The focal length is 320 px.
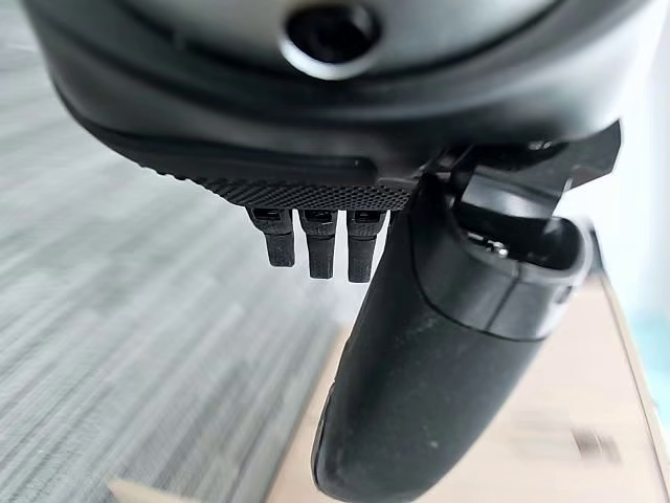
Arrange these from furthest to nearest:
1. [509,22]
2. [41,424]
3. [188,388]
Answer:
[188,388]
[41,424]
[509,22]

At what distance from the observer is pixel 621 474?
438mm

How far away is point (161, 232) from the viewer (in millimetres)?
629

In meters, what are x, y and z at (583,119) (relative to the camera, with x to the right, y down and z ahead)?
(0.034, -0.021, 0.046)

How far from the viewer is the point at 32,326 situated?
0.451 metres

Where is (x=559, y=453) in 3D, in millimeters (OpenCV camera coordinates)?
(326, 289, 489)

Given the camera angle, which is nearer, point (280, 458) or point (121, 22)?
point (121, 22)

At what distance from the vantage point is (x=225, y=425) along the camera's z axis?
2.173 feet

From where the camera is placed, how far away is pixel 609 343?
57.7 centimetres

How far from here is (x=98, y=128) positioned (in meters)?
0.054

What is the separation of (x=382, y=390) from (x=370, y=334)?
0.035 ft

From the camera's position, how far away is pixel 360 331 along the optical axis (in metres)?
0.064

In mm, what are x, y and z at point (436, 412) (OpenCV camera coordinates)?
(16, 28, 60)

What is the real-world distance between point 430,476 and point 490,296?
0.046 m

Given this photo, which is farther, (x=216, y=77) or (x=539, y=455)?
(x=539, y=455)

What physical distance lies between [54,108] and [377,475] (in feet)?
2.412

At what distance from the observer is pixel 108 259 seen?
0.544 meters

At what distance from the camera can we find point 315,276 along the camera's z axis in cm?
18.2

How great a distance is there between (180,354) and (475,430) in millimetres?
669

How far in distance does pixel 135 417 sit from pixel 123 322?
0.162m

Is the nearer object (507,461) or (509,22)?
(509,22)

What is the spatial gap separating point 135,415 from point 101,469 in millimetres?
83

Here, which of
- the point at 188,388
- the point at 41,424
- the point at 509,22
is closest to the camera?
the point at 509,22
